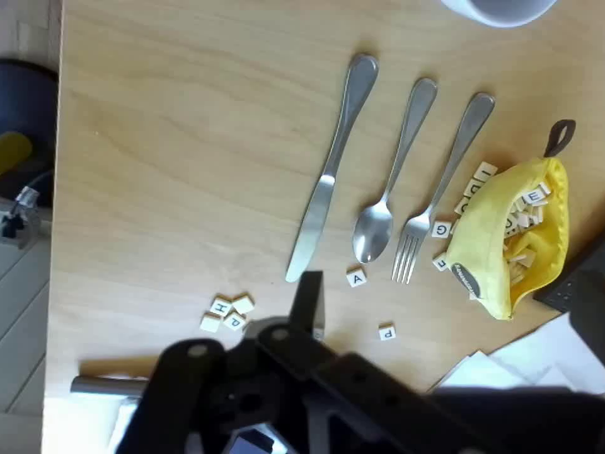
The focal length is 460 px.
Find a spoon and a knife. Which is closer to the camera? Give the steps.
Spoon: pixel (375, 219), depth ≈ 47.9 cm
Knife: pixel (362, 74), depth ≈ 41.2 cm
Comparison: 41.2 < 47.9
Closer: knife
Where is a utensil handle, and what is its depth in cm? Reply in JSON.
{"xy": [482, 103], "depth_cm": 43.7}
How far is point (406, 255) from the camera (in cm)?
51.5
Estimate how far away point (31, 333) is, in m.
0.91
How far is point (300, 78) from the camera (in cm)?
41.3
